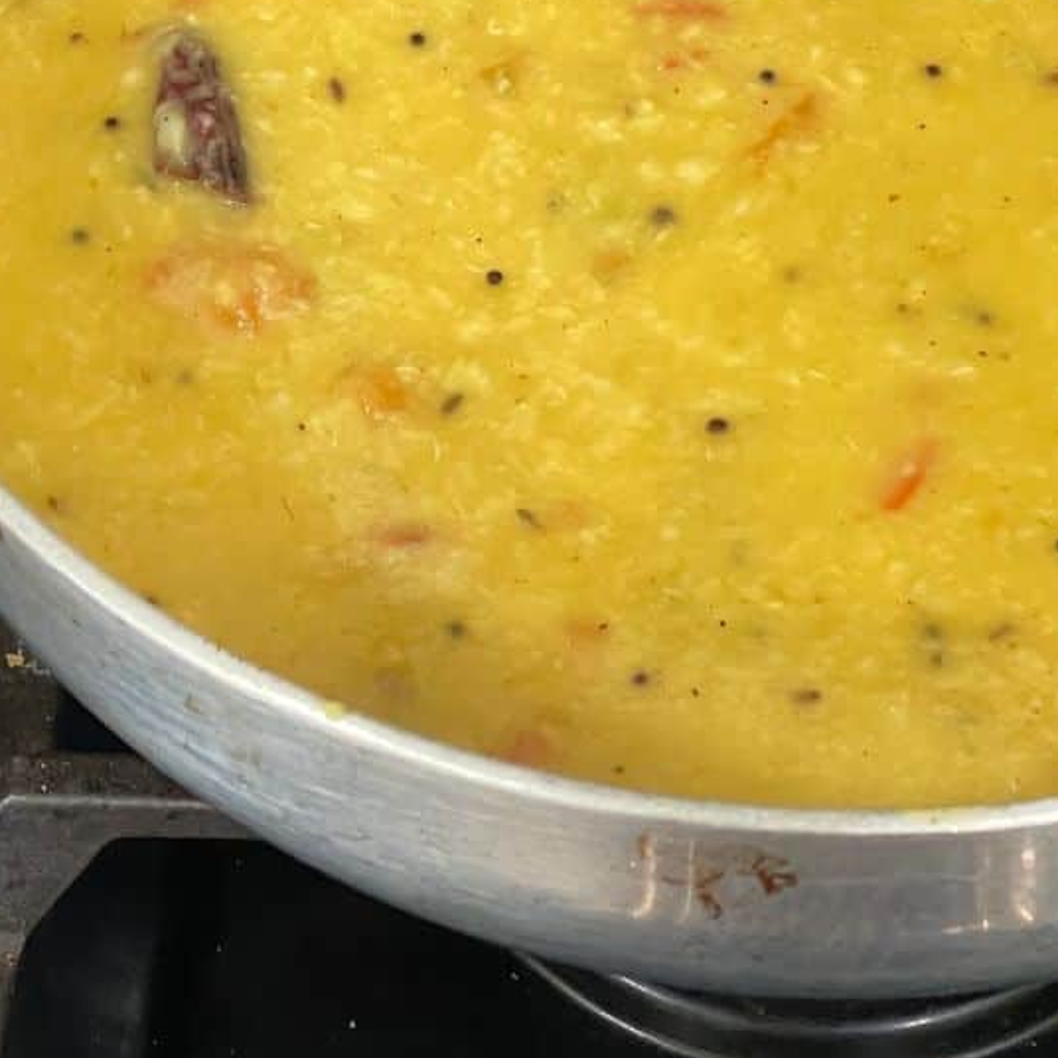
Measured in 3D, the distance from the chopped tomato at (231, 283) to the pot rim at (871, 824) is 14.0 centimeters.
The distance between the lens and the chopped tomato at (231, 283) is 50.7 centimeters.
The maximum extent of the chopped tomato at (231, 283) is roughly 1.9 centimeters.
